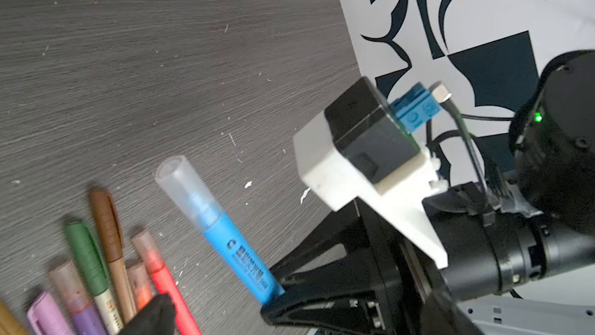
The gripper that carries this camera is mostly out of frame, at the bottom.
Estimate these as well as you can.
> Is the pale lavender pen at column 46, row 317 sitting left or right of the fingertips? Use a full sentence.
To grasp the pale lavender pen at column 46, row 317, the jaws have to slide left.
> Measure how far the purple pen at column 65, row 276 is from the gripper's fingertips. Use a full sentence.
The distance from the fingertips to the purple pen at column 65, row 276 is 23.4 cm.
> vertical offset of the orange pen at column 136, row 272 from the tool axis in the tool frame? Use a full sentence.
The TCP, moving up or down in gripper coordinates to center on the orange pen at column 136, row 272, needs to go 14.5 cm down.
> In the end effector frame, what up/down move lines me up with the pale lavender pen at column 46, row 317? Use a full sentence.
On the wrist cam picture, the pale lavender pen at column 46, row 317 is away from where the fingers aim, vertically, by 13.1 cm down.
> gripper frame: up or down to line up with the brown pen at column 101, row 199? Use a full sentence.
In the tool frame, pointing straight at the brown pen at column 101, row 199 requires the gripper to move down.
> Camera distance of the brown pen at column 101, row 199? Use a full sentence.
The camera is separated from the brown pen at column 101, row 199 by 27.2 cm.
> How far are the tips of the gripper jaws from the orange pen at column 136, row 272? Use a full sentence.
Measured at the fingertips, my distance to the orange pen at column 136, row 272 is 24.2 cm.
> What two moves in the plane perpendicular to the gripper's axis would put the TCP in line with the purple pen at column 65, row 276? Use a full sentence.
To line the gripper up with the purple pen at column 65, row 276 in its own frame, it should move 17.1 cm left and 11.6 cm down.
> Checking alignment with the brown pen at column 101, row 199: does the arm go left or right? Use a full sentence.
Compared with the jaws, the brown pen at column 101, row 199 is off to the left.
